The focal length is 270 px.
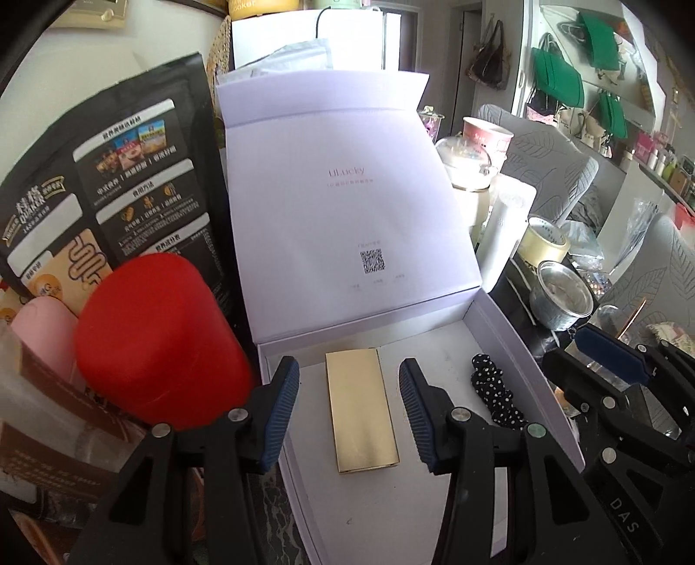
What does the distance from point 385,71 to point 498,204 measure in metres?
0.187

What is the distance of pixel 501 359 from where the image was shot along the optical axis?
0.755 feet

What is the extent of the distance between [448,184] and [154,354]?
0.291 m

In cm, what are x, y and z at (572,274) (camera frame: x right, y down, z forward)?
(31.7, -2.7, 27.4)

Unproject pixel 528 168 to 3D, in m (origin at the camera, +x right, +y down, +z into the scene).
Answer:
(0.458, -0.316, 0.498)

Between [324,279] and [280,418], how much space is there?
5.69 inches

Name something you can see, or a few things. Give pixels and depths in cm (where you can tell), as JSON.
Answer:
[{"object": "flat gold box", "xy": [362, 412], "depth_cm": 18.5}, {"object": "black food bag", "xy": [108, 187]}, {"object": "black polka-dot hair clip", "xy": [495, 391], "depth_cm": 20.8}, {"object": "red cylinder", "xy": [157, 339], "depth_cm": 10.4}, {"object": "open white box", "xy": [516, 343], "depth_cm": 21.0}]

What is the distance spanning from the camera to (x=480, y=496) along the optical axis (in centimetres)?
4.3

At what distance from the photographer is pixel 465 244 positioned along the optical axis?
24.8cm

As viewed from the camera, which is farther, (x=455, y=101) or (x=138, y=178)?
(x=455, y=101)

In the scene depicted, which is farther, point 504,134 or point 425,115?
point 425,115

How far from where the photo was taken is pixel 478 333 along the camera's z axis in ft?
0.863

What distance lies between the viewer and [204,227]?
195 millimetres

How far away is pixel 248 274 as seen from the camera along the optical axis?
0.208 m

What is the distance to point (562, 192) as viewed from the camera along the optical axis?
0.399m

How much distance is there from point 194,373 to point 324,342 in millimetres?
124

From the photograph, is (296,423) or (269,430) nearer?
(269,430)

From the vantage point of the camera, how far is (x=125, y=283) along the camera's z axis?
12.0cm
